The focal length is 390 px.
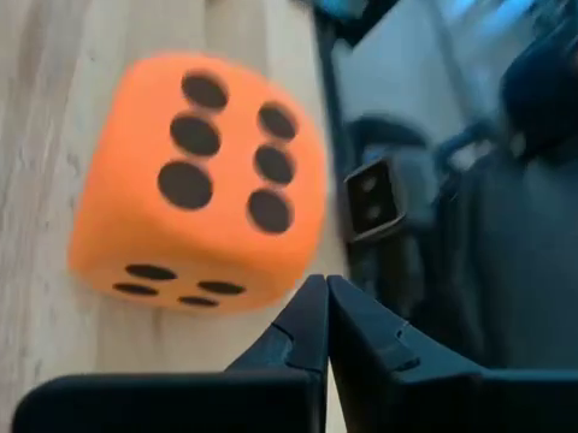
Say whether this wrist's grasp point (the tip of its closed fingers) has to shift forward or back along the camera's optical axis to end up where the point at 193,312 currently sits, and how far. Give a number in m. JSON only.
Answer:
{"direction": "forward", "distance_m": 0.078}

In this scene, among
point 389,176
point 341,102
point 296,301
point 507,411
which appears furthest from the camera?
point 341,102

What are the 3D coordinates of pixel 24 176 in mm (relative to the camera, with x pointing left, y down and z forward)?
(120, -18, 175)

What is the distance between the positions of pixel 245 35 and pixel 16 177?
19.1 centimetres

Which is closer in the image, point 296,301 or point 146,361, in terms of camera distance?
point 296,301

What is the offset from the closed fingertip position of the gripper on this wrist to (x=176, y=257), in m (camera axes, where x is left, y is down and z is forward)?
(0.046, -0.007, 0.017)

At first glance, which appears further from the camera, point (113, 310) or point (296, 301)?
point (113, 310)

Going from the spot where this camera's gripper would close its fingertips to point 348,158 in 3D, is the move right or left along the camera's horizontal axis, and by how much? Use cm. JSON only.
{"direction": "right", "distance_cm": 3.6}

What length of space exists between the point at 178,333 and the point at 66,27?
18.0cm

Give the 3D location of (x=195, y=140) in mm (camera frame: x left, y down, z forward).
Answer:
(32, -26, 134)

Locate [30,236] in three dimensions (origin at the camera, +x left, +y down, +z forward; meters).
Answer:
(0.112, 0.009, 0.167)

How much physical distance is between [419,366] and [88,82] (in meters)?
0.220

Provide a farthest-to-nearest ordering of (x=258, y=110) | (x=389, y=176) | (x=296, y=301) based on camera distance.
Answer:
(x=389, y=176) > (x=258, y=110) > (x=296, y=301)

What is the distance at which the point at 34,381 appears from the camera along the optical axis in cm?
14.8

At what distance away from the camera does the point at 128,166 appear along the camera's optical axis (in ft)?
0.387

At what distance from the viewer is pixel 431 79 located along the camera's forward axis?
6.970 ft

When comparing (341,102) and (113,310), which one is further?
(341,102)

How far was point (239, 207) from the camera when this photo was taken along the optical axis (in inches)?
5.22

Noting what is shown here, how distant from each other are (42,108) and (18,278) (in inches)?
3.38

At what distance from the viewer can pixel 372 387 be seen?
0.065 meters

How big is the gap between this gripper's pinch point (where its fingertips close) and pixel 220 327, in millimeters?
103

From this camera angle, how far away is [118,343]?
0.553 feet

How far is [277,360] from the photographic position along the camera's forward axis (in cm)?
6.2

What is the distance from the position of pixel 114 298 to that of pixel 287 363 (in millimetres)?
139

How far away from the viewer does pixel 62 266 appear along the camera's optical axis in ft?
0.554

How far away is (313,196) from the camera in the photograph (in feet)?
0.506

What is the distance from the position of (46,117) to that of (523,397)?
0.220 meters
